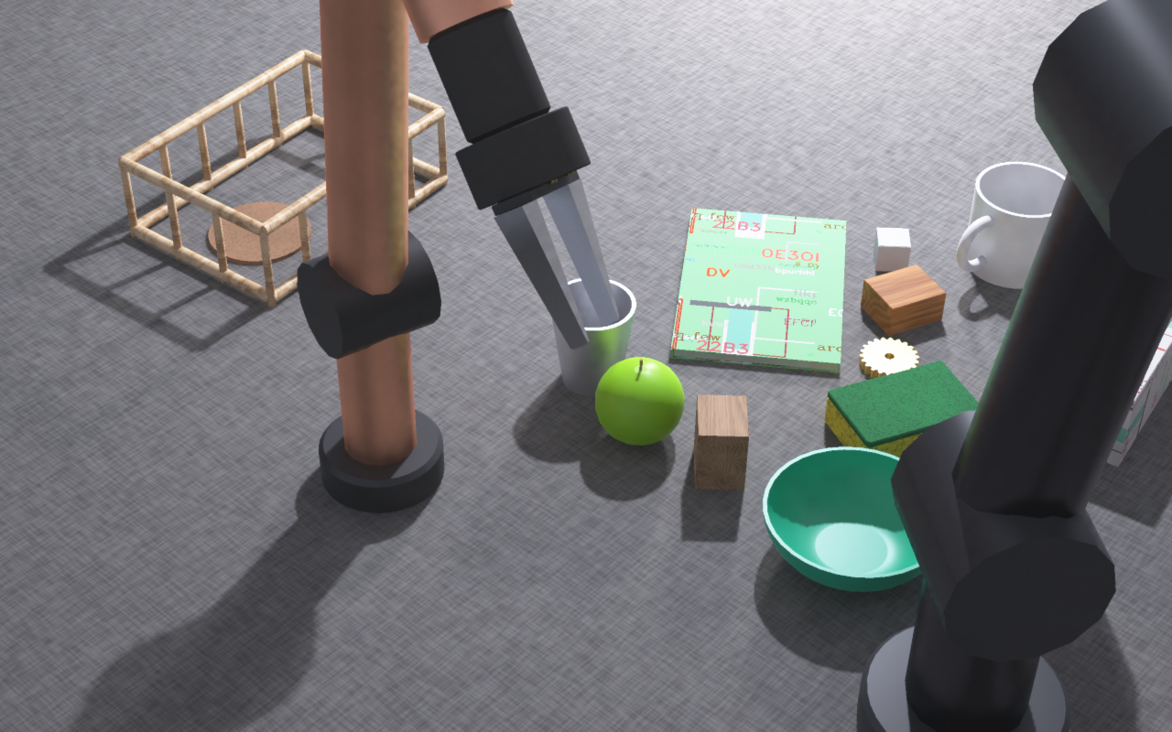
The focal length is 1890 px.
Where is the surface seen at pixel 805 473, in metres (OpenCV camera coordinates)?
(0.169, 0.083, 1.453)

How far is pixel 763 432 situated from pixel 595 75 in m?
0.572

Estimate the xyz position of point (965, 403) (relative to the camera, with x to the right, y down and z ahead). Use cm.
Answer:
(30.5, 3.0, 151.5)

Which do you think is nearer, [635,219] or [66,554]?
[66,554]

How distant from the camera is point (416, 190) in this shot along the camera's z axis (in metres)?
1.773

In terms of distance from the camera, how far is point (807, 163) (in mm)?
1838

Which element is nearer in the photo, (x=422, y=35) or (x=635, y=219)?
(x=422, y=35)

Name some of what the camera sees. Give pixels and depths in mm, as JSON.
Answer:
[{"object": "mug", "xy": [1004, 233], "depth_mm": 1654}, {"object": "sponge", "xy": [895, 407], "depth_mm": 1510}]

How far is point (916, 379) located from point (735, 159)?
0.392 meters

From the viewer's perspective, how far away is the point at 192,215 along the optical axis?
176.1 centimetres

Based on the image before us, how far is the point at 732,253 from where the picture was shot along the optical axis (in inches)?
67.12

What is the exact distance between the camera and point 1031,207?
1.726 m

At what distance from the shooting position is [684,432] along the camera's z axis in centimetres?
153.3

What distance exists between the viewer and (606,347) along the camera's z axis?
60.06 inches

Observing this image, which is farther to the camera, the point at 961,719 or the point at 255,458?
the point at 255,458

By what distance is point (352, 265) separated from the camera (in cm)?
132.2

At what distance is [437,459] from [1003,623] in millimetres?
491

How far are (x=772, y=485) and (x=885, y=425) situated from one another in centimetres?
12.7
